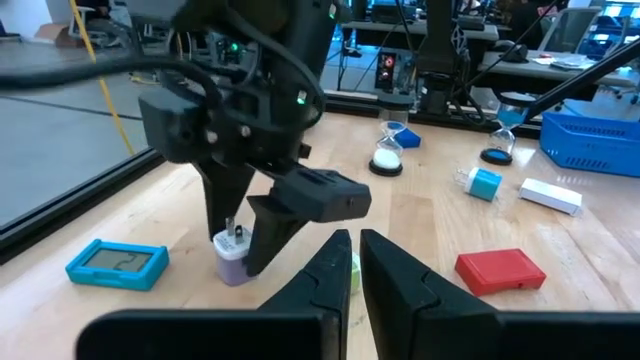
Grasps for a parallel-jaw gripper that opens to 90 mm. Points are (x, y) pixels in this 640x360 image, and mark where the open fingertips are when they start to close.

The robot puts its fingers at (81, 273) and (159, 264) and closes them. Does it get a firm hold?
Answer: No

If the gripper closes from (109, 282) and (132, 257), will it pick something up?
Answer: No

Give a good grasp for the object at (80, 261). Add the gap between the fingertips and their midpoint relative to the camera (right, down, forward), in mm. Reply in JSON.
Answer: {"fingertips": [[78, 309], [138, 236]], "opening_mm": 80, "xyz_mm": [-167, 67, 256]}

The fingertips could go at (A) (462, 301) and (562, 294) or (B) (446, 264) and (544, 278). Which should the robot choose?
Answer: B

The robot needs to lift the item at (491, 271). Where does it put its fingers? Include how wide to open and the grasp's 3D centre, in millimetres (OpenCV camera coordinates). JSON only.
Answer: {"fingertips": [[468, 251], [528, 304]], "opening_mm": 65, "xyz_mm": [148, 79, 274]}

